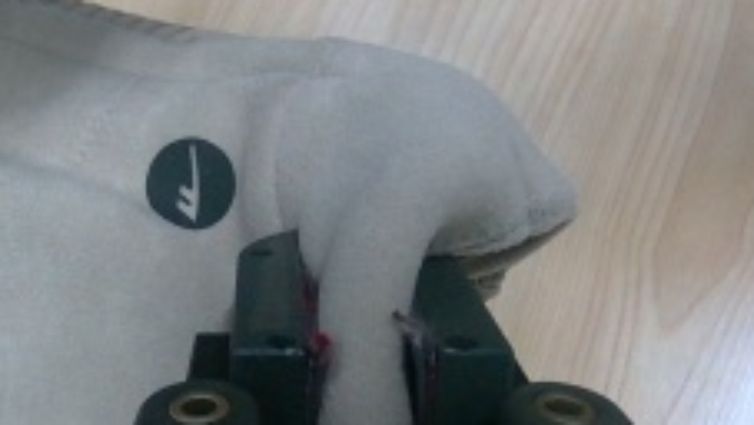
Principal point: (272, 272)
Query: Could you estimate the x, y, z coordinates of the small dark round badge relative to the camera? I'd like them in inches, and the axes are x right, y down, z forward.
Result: [-0.5, -0.6, 4.6]
